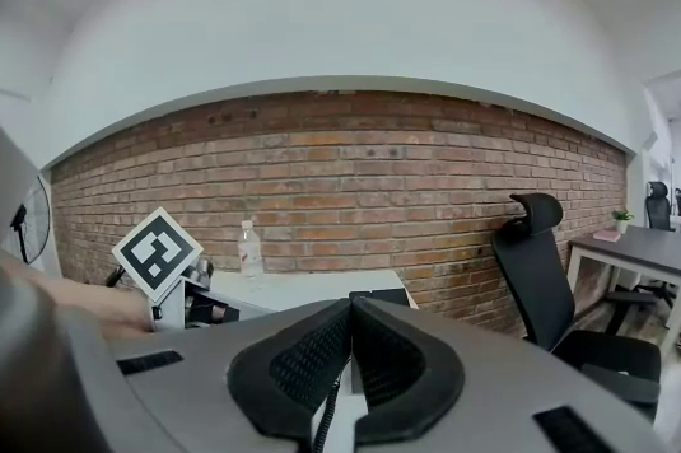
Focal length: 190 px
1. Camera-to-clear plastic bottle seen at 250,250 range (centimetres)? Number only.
54.1
